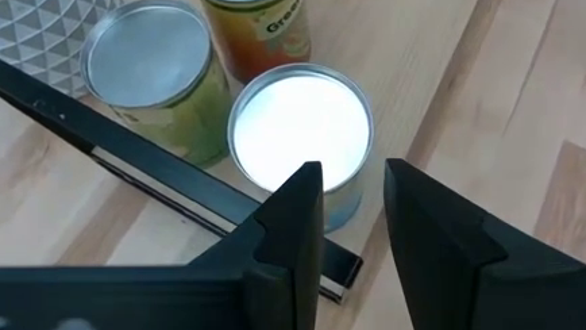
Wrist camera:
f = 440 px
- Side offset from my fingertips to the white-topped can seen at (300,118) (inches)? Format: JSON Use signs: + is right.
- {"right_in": -0.6}
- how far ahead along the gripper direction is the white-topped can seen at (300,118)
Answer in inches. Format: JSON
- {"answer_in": 4.0}
